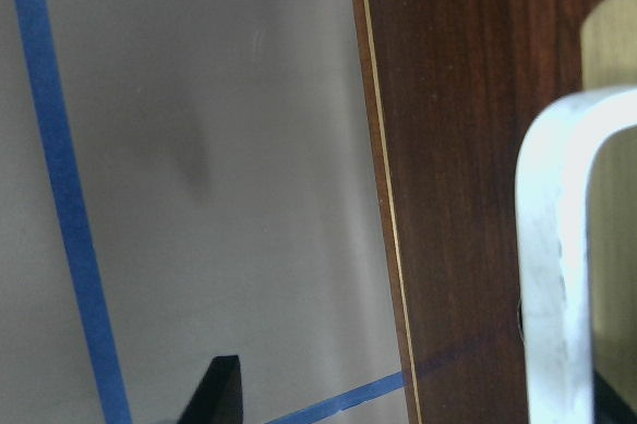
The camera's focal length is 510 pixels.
(1) Where in the image do you see the white handle, and how far from the camera (in millimeters)? If it isn't there, say 'null'.
Solution: (557, 245), 113 millimetres
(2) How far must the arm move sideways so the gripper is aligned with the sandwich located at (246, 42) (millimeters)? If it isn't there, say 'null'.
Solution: null
